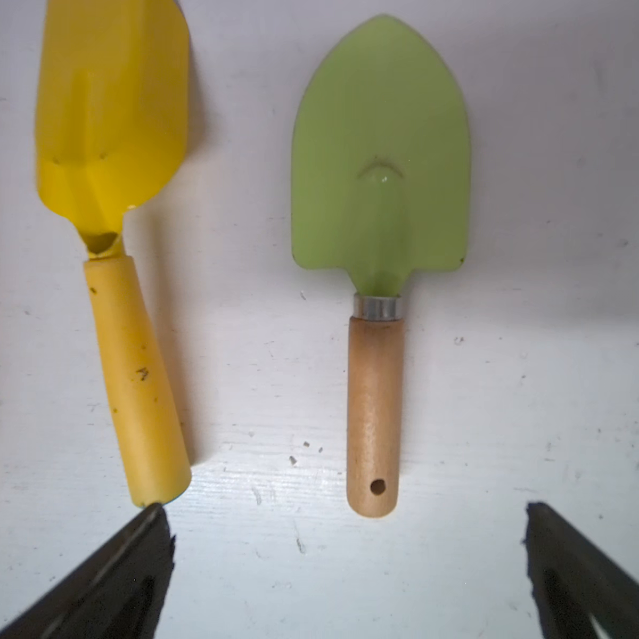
Where in the image can you see the wooden handle? Answer in JSON. Answer: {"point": [376, 405]}
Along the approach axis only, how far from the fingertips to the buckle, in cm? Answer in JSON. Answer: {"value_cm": null}
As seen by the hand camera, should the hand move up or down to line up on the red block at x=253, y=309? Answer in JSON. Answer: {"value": null}
Does the yellow shovel at x=113, y=110 appear on the left or right relative to the tool tip? Answer in JSON. Answer: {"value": "left"}
